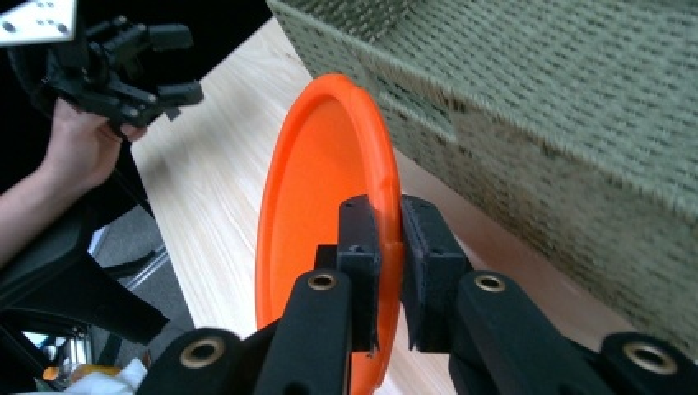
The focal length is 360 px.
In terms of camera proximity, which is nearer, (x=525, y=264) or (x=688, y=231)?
(x=688, y=231)

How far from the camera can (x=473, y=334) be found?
0.06 meters

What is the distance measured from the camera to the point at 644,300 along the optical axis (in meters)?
0.17

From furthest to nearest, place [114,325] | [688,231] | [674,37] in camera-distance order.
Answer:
[114,325] > [674,37] > [688,231]

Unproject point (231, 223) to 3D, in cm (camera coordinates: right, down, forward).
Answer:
(-12.3, 2.7, 37.7)

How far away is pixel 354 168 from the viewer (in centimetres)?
18.5

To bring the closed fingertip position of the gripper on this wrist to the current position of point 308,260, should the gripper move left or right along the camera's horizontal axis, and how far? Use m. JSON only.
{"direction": "left", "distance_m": 0.033}

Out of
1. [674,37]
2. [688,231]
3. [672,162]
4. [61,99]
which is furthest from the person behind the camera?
[61,99]

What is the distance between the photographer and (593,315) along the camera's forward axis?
0.21 m

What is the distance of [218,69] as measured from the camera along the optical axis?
560 millimetres

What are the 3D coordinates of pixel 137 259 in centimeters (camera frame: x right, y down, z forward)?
(-89.4, 26.2, 150.7)

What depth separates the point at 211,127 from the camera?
0.48 m

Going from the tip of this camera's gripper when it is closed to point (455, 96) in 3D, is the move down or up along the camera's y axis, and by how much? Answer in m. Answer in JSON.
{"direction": "up", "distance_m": 0.058}

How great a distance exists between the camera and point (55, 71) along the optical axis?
1.083 feet

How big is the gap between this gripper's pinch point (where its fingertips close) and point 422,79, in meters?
0.12

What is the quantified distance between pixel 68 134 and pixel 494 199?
0.42 meters

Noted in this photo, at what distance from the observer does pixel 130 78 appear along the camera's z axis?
1.345 ft

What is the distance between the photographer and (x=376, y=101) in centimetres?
28.1

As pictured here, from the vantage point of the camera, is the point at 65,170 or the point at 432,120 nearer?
the point at 432,120

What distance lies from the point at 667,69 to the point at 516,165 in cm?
18.9

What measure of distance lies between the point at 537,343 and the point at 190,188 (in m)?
0.44

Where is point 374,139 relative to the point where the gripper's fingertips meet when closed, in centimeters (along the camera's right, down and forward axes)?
(-0.1, -2.5, 0.2)

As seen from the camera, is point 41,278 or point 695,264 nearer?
point 695,264

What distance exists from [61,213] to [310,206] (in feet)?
1.24

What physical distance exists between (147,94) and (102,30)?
0.10m

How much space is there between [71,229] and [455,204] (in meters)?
0.43

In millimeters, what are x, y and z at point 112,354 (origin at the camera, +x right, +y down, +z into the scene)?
(-853, 570, 1284)
